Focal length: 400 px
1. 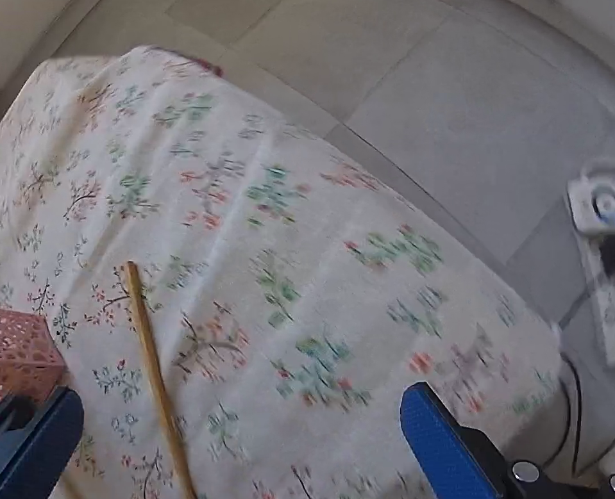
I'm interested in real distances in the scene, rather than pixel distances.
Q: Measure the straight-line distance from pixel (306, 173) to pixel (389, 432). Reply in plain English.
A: As the crow flies, pixel (306, 173) to pixel (389, 432) is 15.9 cm.
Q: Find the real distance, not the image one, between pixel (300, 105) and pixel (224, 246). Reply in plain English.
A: The real-world distance between pixel (300, 105) and pixel (224, 246) is approximately 40.5 cm.
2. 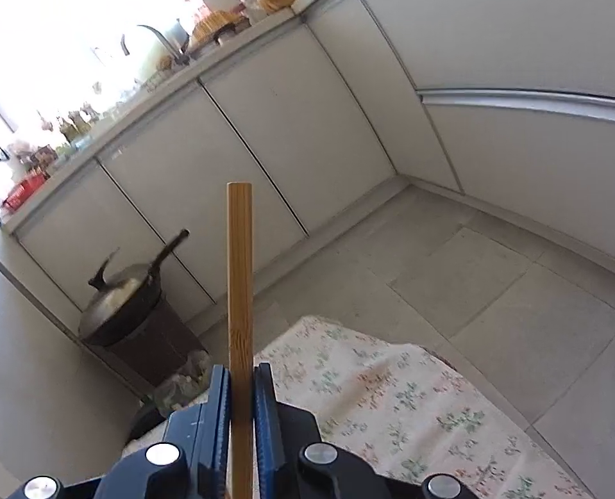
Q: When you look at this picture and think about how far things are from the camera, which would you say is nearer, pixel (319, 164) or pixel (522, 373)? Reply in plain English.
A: Between pixel (319, 164) and pixel (522, 373), the one closer to the camera is pixel (522, 373).
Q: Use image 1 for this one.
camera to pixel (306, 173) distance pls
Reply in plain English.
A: Relative to the camera, pixel (306, 173) sits at a depth of 24.5 cm.
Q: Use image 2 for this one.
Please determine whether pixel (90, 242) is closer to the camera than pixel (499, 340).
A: no
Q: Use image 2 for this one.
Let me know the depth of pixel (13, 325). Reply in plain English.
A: The camera is separated from pixel (13, 325) by 83.2 cm.
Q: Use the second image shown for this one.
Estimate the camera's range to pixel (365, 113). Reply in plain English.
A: The depth at pixel (365, 113) is 131.0 cm.
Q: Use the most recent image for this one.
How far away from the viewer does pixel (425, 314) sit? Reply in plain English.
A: The z-distance from the camera to pixel (425, 314) is 93.0 cm.
